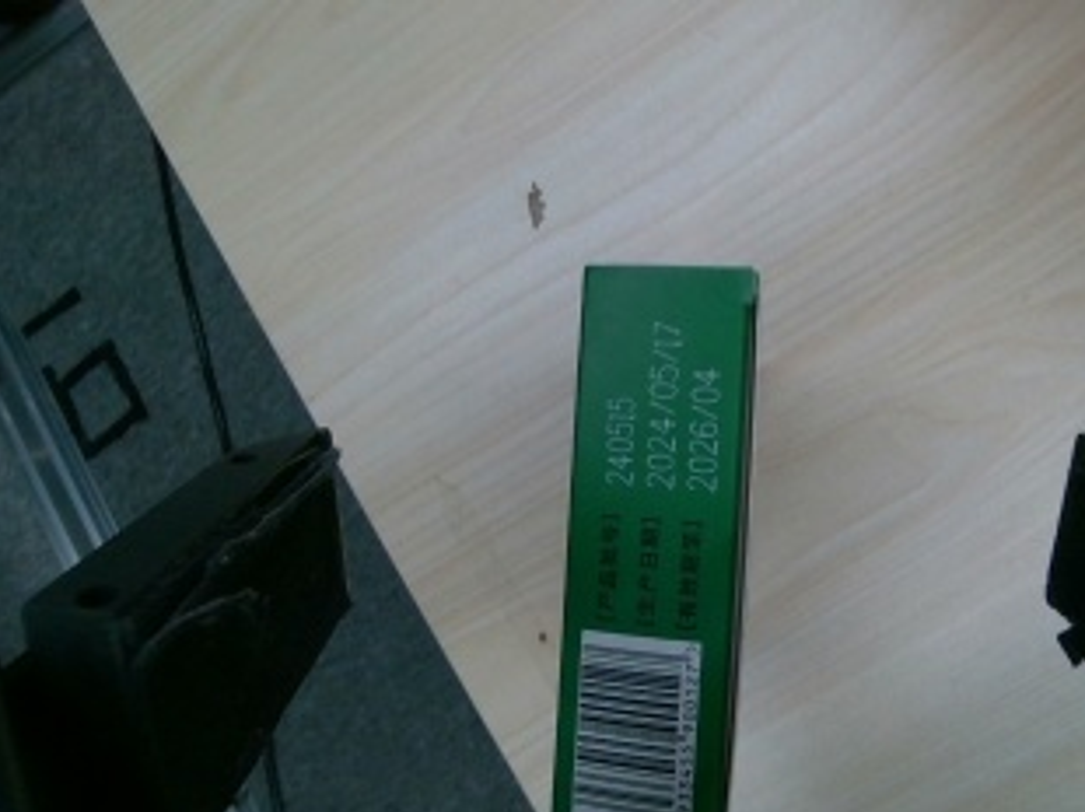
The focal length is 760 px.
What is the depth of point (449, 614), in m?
0.271
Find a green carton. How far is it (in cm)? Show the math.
Location: (649, 645)
Edges: (567, 546), (738, 557)
Size in the image = sqrt((738 - 567)^2 + (557 - 546)^2) = 171 px
True size: about 2.7 cm
Depth = focal length * true size / size in the image = 760 * 2.7 / 171 = 12.0 cm
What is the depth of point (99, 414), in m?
1.003
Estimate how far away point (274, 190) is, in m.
0.287
